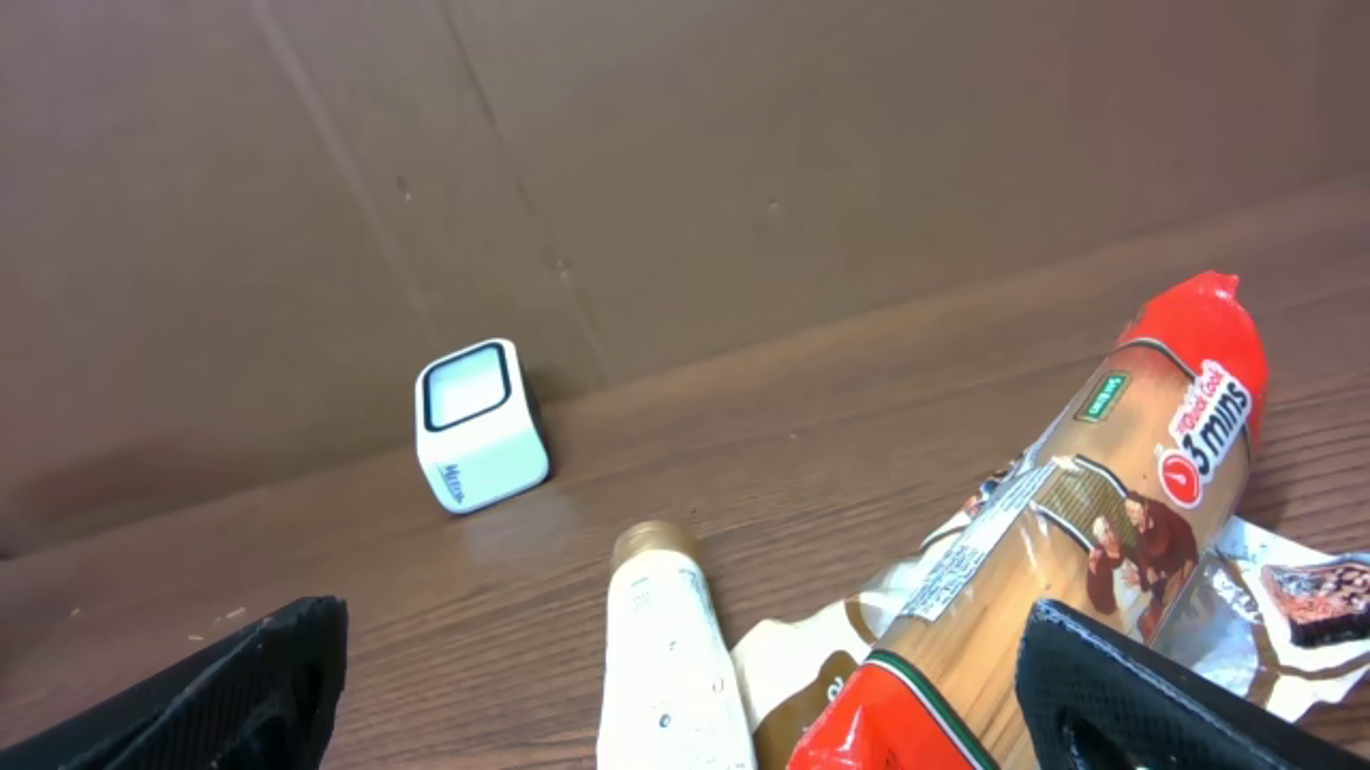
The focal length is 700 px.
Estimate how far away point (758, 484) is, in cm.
44.1
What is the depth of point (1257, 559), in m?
0.26
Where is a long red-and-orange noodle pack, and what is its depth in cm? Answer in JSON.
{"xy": [1071, 578], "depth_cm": 21.4}
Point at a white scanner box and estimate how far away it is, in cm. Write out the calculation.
Position in the image: (480, 428)
Edges: (416, 447), (534, 408)
Size in the image = √((534 − 416)² + (447 − 408)²) = 124 px
True size ≈ 9.4 cm
Distance = focal length × true size ÷ size in the image = 700 × 9.4 ÷ 124 = 53.1 cm
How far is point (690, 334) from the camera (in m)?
0.64
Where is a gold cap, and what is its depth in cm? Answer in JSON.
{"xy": [656, 542], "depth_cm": 34.8}
